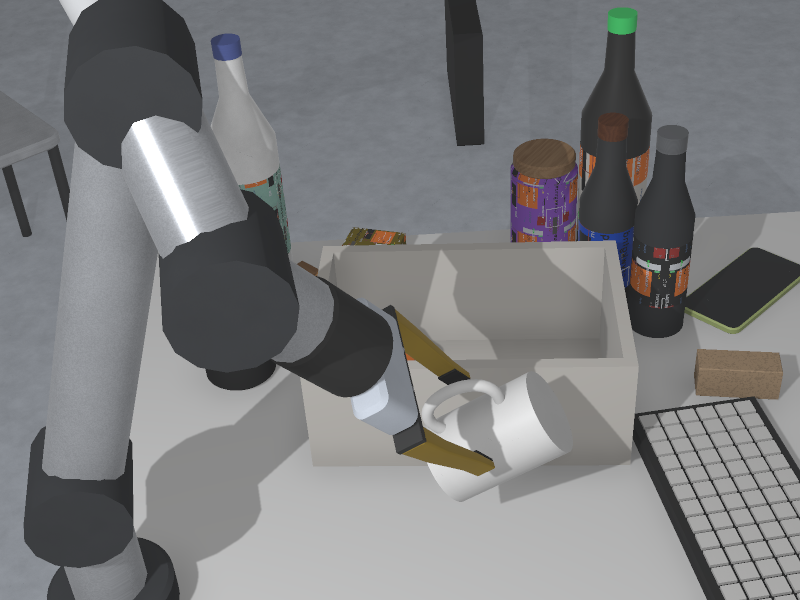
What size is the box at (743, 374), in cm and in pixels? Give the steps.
Physical size ≈ 8.4 cm
Endpoints: (694, 372), (782, 376)
Size in the image = √((782 - 694)² + (376 - 372)²) = 88 px
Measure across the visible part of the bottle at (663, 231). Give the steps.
Physical size ≈ 5.7 cm
Endpoints: (634, 229), (692, 233)
Size in the image = √((692 - 634)² + (233 - 229)²) = 58 px
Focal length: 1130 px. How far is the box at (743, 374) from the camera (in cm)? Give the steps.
Depth = focal length × physical size / size in the image = 1130 × 8.4 / 88 = 107.9 cm
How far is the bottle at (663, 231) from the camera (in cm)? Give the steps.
Depth = focal length × physical size / size in the image = 1130 × 5.7 / 58 = 111.1 cm
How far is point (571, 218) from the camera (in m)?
1.289
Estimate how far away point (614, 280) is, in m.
1.092
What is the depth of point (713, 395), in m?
1.126
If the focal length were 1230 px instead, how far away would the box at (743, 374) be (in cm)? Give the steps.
Depth = focal length × physical size / size in the image = 1230 × 8.4 / 88 = 117.4 cm
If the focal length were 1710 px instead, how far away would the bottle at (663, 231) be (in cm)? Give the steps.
Depth = focal length × physical size / size in the image = 1710 × 5.7 / 58 = 168.1 cm
